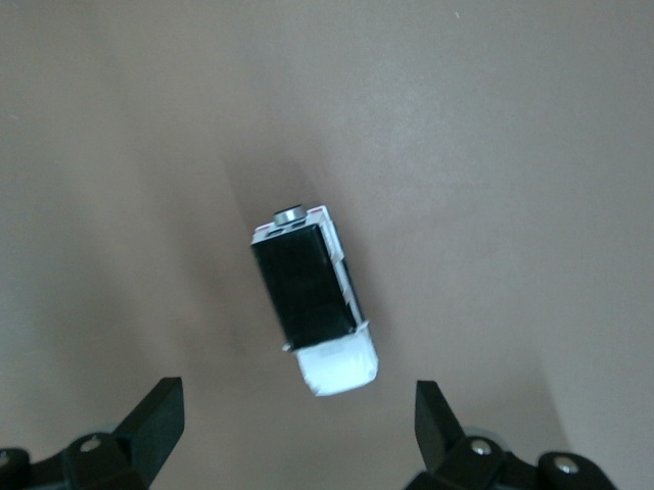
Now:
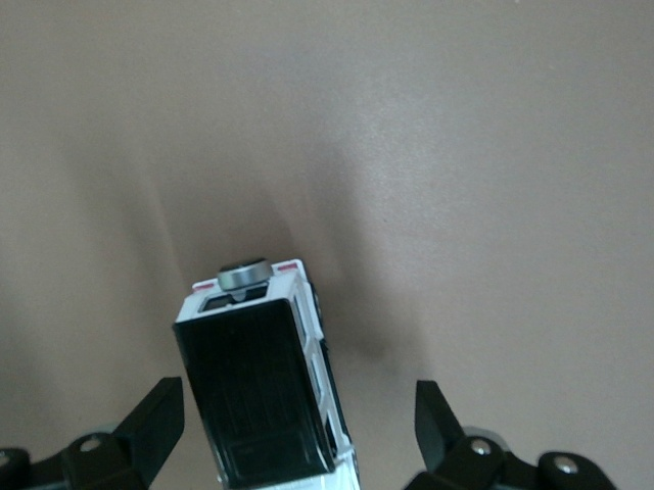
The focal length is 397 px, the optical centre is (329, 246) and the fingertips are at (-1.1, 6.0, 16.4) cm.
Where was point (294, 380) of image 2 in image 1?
[326, 274]
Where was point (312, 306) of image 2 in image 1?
[334, 235]
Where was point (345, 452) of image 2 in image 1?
[363, 325]
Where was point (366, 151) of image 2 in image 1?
[363, 130]
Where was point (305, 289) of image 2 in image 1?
[329, 224]
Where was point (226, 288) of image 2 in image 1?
[279, 224]
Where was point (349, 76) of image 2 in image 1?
[348, 80]
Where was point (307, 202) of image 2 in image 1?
[326, 168]
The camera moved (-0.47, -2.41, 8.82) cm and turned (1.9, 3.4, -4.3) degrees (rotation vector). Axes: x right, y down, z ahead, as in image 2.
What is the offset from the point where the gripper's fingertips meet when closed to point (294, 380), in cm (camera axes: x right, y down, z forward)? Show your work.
Same point in image 1: (326, 274)
Lens distortion: small
Without the rotation = (326, 274) rotated by (-1.9, -3.4, 4.3) degrees = (300, 286)
Disparity in y = 286 - 380 = -94 px
Pixels from centre = 286 - 246 = 40 px
Depth = (focal length · move down - pixels from centre · move ahead) / disparity = (397 · (-2.41) - 40 · 8.82) / (-94) = (-956.77 - 352.8) / (-94) = -1309.57 / (-94) = 13.9 cm
Right of the camera = (x - centre x) · depth / focal length = (294 - 329) · 13.9 / 397 = -1.2 cm
Down from the camera = (y - centre y) · depth / focal length = (380 - 246) · 13.9 / 397 = 4.7 cm
From the fingertips = (right, down, depth) - fingertips = (-1.2, 4.7, 13.9) - (-1.1, 6.0, 16.4) = (-0.1, -1.3, -2.5) cm
Between the fingers? maybe
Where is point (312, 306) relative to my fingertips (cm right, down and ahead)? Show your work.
Same point in image 1: (334, 235)
Lens distortion: small
Without the rotation = (334, 235) rotated by (-1.9, -3.4, 4.3) degrees = (311, 248)
Disparity in y = 248 - 306 = -58 px
Pixels from centre = 248 - 246 = 2 px
Depth = (focal length · move down - pixels from centre · move ahead) / disparity = (397 · (-2.41) - 2 · 8.82) / (-58) = (-956.77 - 17.64) / (-58) = -974.41 / (-58) = 16.8 cm
Right of the camera = (x - centre x) · depth / focal length = (312 - 329) · 16.8 / 397 = -0.7 cm
Down from the camera = (y - centre y) · depth / focal length = (306 - 246) · 16.8 / 397 = 2.5 cm
From the fingertips = (right, down, depth) - fingertips = (-0.7, 2.5, 16.8) - (-1.1, 6.0, 16.4) = (0.4, -3.5, 0.4) cm
Between the fingers? no
